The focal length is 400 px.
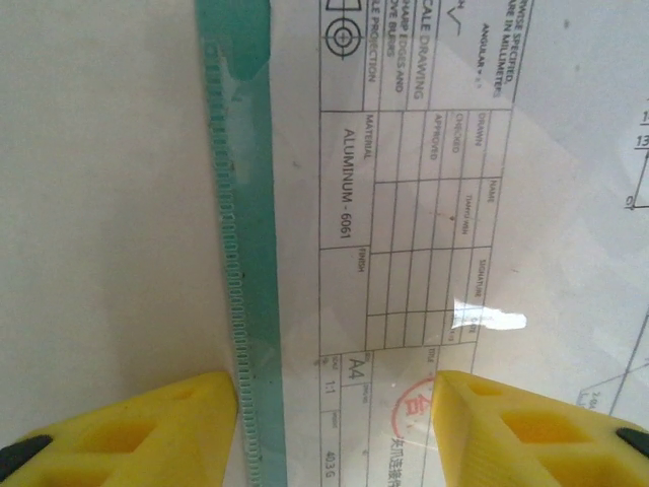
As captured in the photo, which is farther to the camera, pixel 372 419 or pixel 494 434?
pixel 372 419

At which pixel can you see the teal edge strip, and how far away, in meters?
[248,203], 0.077 meters

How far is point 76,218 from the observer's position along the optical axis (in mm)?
73

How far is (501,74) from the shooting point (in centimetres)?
7.6

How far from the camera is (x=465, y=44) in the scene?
7.3 centimetres

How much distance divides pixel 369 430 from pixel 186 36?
9.9 centimetres

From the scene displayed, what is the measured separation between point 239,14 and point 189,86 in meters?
0.015

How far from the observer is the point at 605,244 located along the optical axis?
0.313 feet

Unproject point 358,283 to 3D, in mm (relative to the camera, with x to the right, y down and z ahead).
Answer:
(7, 9, 88)

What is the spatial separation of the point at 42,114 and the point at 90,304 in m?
0.036

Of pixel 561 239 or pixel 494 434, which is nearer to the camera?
pixel 494 434

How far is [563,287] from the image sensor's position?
9.8cm

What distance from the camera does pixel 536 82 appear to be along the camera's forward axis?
7.8 centimetres

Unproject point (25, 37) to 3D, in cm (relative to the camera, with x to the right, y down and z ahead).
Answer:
(-4.6, -3.2, 6.1)

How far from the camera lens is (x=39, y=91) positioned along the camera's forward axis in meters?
0.064

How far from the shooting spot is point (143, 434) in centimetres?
7.2

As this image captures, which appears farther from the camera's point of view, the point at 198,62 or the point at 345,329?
the point at 345,329

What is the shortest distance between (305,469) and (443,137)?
9.0cm
